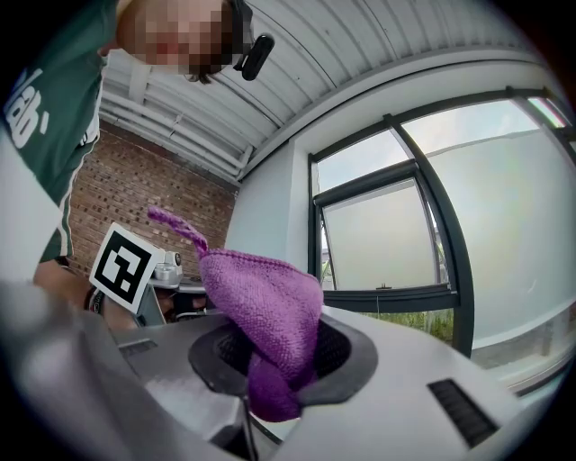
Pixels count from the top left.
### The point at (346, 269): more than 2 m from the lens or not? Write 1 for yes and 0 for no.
0

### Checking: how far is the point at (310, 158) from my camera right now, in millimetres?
1403 mm

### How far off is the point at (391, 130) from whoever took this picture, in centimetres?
87.2 cm

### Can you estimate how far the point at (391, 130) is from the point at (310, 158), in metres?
0.870 m

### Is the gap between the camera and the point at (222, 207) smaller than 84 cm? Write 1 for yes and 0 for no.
0

